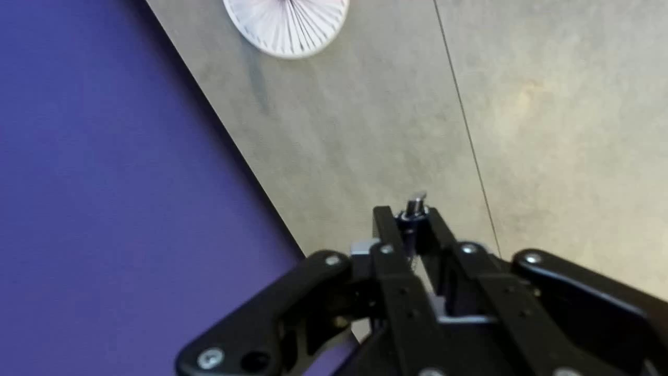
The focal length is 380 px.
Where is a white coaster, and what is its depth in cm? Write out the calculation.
Position in the image: (290, 27)
Edges: (238, 29), (340, 29)
Span in the image = 340 - 238 = 102 px
Real span ~ 8.7 cm
Depth = focal length * real span / span in the image = 380 * 8.7 / 102 = 32.4 cm
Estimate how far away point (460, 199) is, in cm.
41.1
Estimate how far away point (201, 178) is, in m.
0.39
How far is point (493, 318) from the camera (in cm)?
9.1
